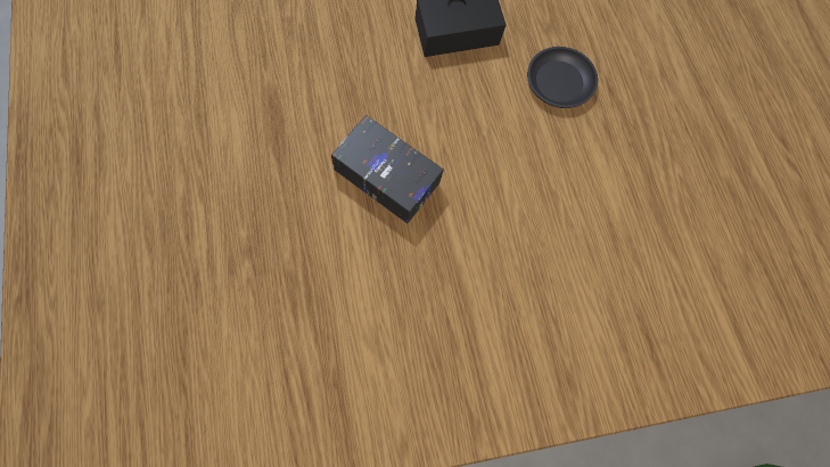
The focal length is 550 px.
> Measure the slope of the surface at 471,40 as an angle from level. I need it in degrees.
90 deg.
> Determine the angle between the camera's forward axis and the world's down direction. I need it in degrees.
16 deg.
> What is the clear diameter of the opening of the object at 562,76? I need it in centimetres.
7.6 cm.
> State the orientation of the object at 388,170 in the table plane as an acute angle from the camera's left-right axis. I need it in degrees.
37 deg.
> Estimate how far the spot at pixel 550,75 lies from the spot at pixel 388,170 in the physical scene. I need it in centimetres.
24.1 cm.
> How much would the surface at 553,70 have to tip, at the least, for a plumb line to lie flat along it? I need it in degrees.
90 deg.
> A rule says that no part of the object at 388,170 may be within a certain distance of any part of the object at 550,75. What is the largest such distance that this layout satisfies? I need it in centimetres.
15.4 cm.
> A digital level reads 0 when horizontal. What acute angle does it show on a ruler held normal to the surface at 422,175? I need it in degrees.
90 deg.
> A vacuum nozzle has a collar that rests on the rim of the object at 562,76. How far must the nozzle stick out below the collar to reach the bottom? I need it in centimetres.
1.1 cm.
